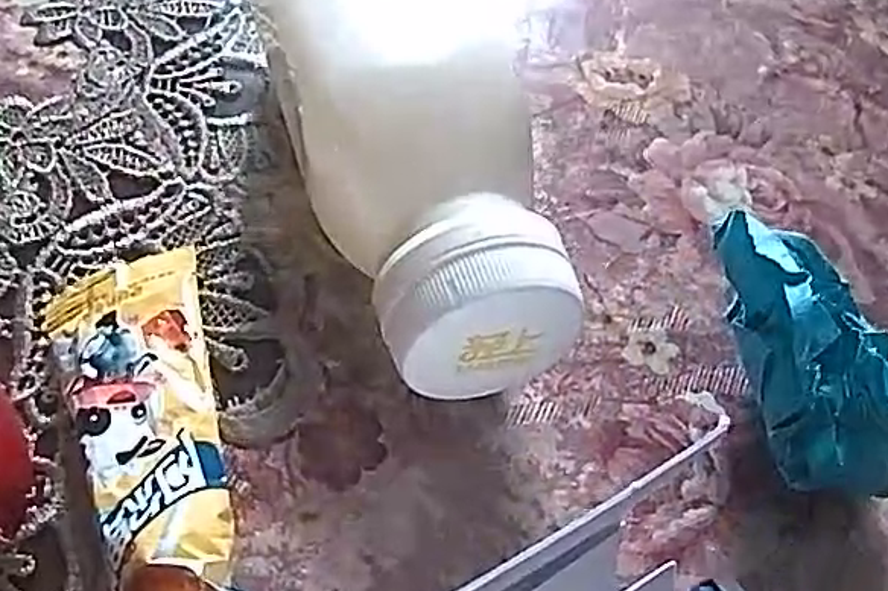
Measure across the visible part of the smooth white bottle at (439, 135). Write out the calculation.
Real size ≈ 5.1 cm
Endpoints: (300, 167), (532, 115)
Size in pixels = √((532 − 300)² + (167 − 115)²) = 238 px
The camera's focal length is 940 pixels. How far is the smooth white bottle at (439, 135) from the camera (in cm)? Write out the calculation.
Distance from the camera = focal length × real size / size in pixels = 940 × 5.1 / 238 = 20.1 cm
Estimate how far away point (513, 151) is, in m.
0.19
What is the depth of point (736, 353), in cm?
21.0
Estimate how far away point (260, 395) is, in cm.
21.0
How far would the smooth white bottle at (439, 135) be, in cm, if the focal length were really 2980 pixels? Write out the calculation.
Distance from the camera = focal length × real size / size in pixels = 2980 × 5.1 / 238 = 63.9 cm
